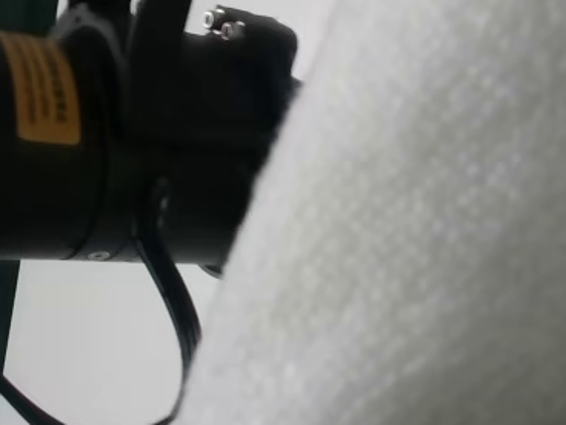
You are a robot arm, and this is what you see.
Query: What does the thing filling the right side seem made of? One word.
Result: Fabric
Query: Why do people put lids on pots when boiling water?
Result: A lid traps heat, so the water boils faster.
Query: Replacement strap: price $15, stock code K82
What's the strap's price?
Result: $15
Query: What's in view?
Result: white fuzzy cloth, black machine parts, orange label, black cable
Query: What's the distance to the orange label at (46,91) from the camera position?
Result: 225 mm, roughly.
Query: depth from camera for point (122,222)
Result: 241 mm from the camera.
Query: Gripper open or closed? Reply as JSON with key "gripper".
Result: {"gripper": "can't tell"}
